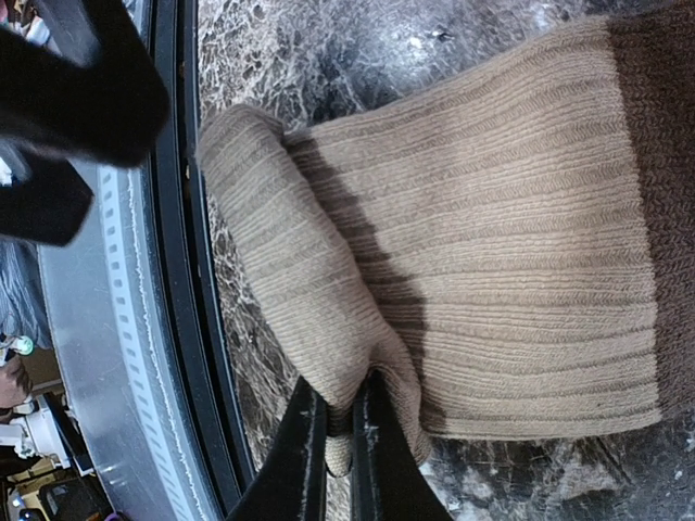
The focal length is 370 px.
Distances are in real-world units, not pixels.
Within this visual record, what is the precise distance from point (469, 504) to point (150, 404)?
19.2 cm

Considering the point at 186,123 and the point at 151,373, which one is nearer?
the point at 186,123

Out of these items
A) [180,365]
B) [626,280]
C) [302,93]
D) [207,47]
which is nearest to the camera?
[626,280]

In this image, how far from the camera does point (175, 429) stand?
18.0cm

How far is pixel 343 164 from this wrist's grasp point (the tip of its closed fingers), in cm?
5.2

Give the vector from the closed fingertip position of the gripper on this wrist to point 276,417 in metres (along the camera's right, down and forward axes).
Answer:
(-0.023, 0.027, 0.047)

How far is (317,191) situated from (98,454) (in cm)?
52.5

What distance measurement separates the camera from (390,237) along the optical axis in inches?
3.18

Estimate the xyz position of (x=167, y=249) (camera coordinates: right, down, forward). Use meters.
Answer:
(-0.077, -0.006, 0.159)

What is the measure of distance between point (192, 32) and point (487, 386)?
16.8cm

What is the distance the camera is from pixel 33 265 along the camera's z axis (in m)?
0.659

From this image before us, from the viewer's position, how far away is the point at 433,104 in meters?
0.071

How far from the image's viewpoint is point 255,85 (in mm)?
112

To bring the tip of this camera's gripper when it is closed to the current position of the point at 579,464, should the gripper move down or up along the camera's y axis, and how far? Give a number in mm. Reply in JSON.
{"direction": "down", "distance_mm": 17}

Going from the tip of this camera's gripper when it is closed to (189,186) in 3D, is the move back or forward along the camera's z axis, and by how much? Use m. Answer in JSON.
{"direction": "forward", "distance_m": 0.066}

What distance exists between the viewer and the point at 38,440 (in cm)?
60.0

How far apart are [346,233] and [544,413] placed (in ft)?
0.193

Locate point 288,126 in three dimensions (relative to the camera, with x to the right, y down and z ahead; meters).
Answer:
(-0.014, -0.040, 0.105)

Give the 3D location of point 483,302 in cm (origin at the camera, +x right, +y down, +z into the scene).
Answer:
(2.9, 0.8, 7.0)

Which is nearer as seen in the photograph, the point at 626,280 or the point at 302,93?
the point at 626,280

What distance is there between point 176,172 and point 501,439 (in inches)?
5.99

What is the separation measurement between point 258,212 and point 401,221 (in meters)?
0.030

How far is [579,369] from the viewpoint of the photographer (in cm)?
5.8

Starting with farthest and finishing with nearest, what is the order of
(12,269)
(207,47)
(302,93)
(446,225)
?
(12,269), (207,47), (302,93), (446,225)

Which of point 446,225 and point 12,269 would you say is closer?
point 446,225

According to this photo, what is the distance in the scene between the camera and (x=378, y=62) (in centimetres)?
8.4

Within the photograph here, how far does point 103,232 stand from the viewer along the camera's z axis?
20.8 cm
